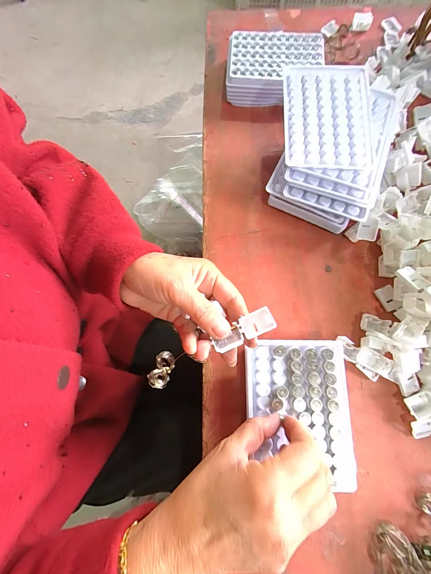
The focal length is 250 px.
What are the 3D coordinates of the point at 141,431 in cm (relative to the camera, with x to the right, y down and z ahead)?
(-10.0, 19.4, 33.1)

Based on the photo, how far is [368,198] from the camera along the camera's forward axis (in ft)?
0.847

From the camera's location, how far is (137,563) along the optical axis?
15.5 centimetres

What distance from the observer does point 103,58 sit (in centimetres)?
105.7

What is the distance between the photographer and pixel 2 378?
6.22 inches

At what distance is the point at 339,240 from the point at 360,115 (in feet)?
0.439

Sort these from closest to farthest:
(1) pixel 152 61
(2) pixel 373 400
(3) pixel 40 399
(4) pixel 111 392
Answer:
(3) pixel 40 399, (2) pixel 373 400, (4) pixel 111 392, (1) pixel 152 61

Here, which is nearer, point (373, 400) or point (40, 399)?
point (40, 399)

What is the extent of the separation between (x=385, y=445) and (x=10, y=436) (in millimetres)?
329

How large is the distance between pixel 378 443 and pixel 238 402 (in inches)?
5.64

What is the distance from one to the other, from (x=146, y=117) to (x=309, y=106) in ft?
2.988

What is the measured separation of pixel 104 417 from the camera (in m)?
0.310

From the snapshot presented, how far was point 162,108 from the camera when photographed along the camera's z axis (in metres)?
0.969

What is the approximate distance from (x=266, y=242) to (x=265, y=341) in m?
0.121

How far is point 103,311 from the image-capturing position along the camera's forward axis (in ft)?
1.104

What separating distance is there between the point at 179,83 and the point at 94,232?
3.716 feet

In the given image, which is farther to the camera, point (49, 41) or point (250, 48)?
point (49, 41)

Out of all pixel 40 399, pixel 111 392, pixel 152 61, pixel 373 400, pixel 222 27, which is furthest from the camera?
pixel 152 61

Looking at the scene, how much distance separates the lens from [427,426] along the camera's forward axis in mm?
241

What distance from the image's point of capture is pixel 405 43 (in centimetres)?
35.4

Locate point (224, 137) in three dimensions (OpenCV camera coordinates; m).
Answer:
(0.013, -0.200, 0.330)

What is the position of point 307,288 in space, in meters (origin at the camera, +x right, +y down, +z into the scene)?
(0.106, 0.002, 0.283)

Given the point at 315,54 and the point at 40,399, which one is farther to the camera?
the point at 315,54
